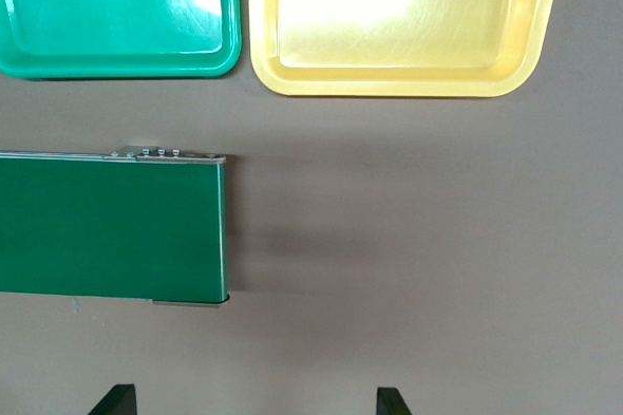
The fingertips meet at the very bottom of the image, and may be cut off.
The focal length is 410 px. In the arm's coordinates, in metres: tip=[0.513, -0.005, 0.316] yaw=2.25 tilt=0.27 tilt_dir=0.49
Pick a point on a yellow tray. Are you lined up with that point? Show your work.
Yellow tray: pixel (317, 43)
Where the gripper would land: (289, 197)
Error right in the picture ≈ 0.028 m
Error up in the picture ≈ 0.155 m
Picture right, in the arm's axes = (cos(yaw), sin(yaw)) = (cos(2.25), sin(2.25)) = (-0.628, 0.778)
Picture up, in the arm's axes = (-sin(yaw), cos(yaw)) = (-0.778, -0.628)
Move = error right · picture right + error up · picture up = 0.028 · (-0.628, 0.778) + 0.155 · (-0.778, -0.628) = (-0.138, -0.076) m
Goal = tip + move = (0.513, -0.005) + (-0.138, -0.076) = (0.375, -0.081) m
Length of the move = √((-0.138)² + (-0.076)²) = 0.158 m
Lined up (within 0.02 m)? 0.158 ≥ 0.02, so no
